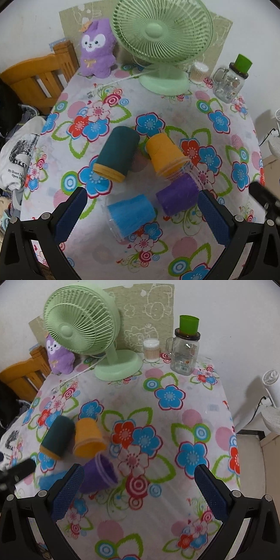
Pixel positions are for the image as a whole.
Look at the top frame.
Operator: The dark teal cup at (115, 157) — depth, in centimeters? Digits only.
Robot: 23.8
Operator: Distance of the cotton-swab jar at (198, 72) from camera < 80 centimeters? Return a boolean.
Robot: True
Operator: Say the depth of the purple cup at (177, 197). Measure in centimeters. Digits only.
Robot: 20.4
Operator: Let me know the depth of the spot at pixel (210, 161). Measure in centimeters. Digits only.
Robot: 29.5
